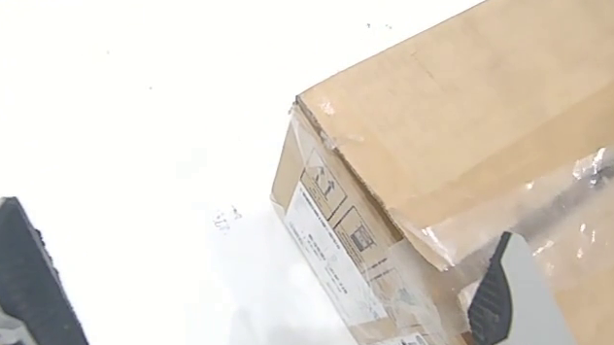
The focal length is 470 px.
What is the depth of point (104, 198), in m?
0.386
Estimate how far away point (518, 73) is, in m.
0.260
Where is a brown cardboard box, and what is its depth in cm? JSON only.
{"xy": [407, 157], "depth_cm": 23.5}
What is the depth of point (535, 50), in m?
0.267
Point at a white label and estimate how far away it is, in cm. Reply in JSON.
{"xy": [356, 290], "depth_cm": 30.8}
